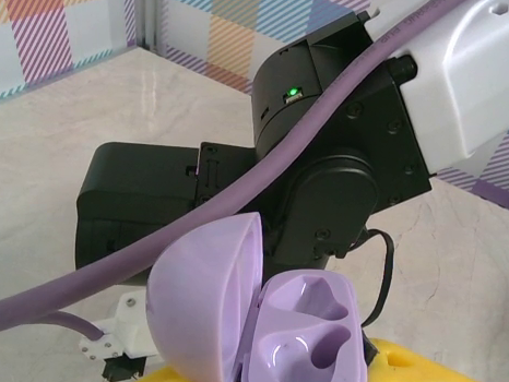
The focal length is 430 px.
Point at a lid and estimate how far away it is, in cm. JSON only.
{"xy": [203, 286], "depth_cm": 6.4}
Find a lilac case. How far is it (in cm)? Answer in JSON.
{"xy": [293, 332], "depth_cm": 7.5}
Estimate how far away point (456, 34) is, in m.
0.15
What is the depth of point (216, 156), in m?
0.21
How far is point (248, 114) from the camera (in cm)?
66.8
